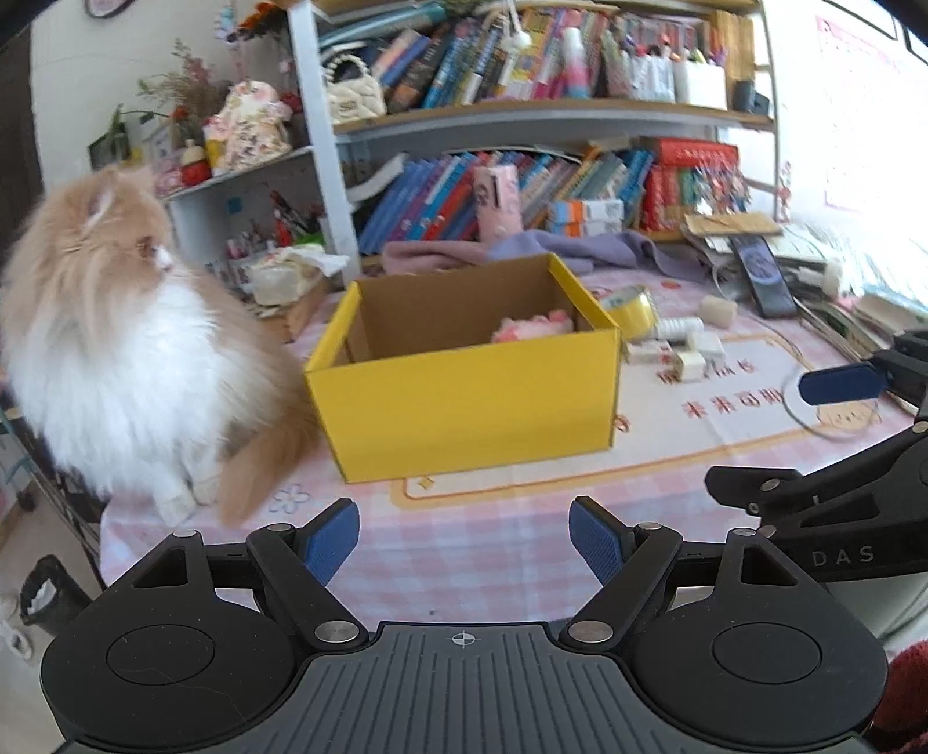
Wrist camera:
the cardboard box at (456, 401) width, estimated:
9 in
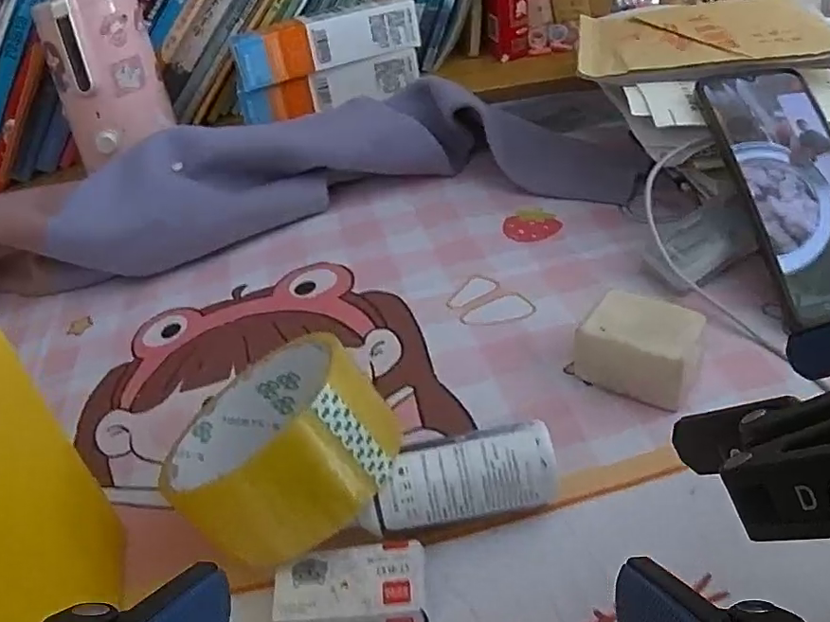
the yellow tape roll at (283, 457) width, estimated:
3 in
